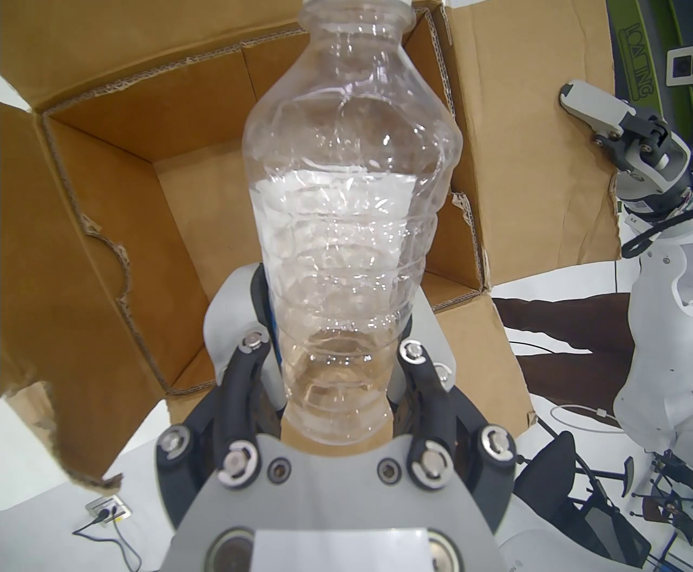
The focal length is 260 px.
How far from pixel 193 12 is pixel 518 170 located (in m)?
0.314

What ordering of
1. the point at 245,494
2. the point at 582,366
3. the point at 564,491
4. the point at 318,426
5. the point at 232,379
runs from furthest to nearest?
the point at 564,491
the point at 582,366
the point at 318,426
the point at 232,379
the point at 245,494

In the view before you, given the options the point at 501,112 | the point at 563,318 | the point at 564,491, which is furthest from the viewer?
the point at 564,491

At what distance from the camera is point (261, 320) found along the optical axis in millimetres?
98

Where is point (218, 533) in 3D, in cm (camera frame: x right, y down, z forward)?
(-2.4, 5.0, 5.0)

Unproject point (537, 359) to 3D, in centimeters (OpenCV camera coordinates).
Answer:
(62.8, 22.3, 77.7)

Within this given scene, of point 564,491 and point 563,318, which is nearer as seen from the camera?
point 563,318

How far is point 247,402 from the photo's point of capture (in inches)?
2.88

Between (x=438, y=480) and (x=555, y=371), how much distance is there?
909 millimetres

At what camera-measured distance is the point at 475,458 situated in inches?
2.60

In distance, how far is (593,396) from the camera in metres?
0.602

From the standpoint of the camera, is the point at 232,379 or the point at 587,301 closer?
the point at 232,379

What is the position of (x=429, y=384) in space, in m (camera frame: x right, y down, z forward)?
(0.028, 0.029, 0.077)

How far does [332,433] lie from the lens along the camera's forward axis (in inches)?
4.47

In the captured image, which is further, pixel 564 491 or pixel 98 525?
pixel 564 491

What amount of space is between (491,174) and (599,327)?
0.732 m

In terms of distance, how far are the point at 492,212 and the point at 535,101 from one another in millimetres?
116

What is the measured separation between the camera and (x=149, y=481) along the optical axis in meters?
0.867

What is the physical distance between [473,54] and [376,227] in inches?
10.84

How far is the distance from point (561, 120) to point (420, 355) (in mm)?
334

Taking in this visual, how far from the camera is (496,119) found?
248 millimetres

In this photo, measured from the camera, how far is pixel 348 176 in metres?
0.077

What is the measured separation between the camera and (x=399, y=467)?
2.32 inches
